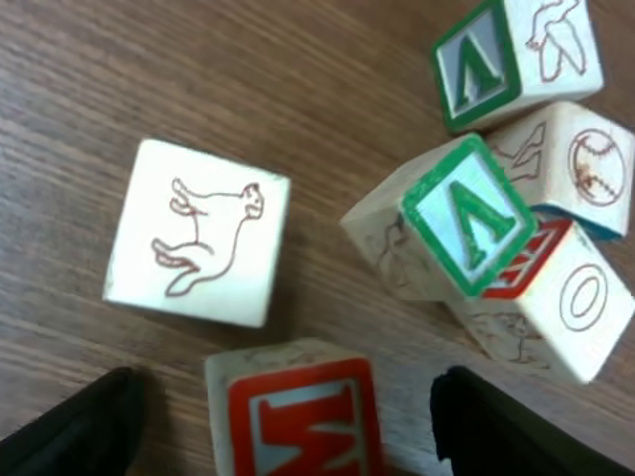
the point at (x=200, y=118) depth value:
113 millimetres.
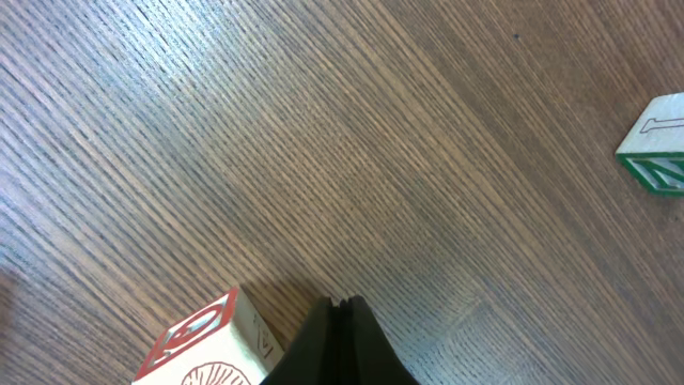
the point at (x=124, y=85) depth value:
107 millimetres.
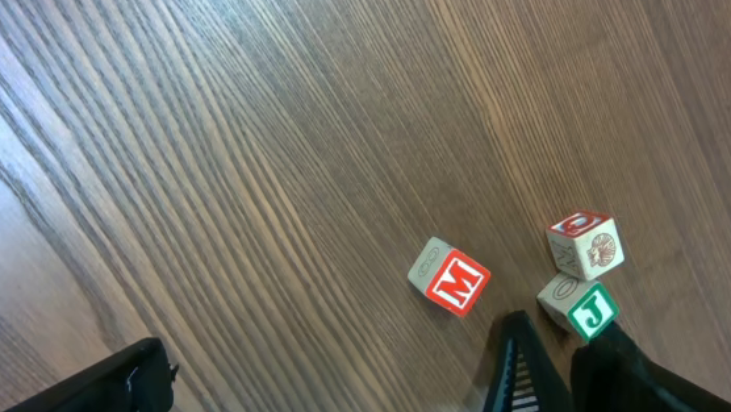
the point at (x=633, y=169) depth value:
283 millimetres.
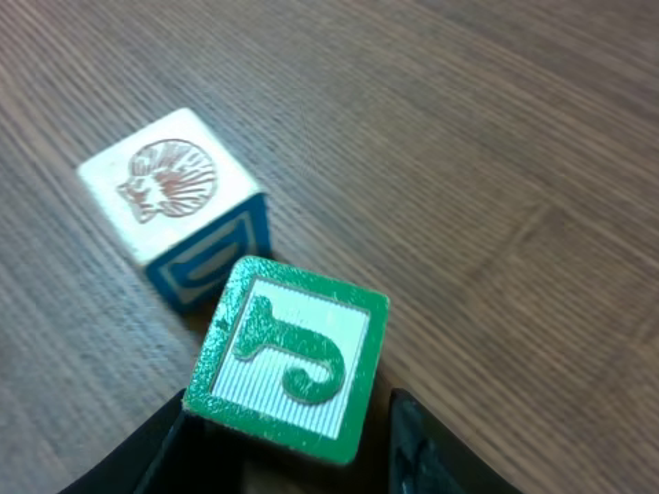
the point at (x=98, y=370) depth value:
103 millimetres.
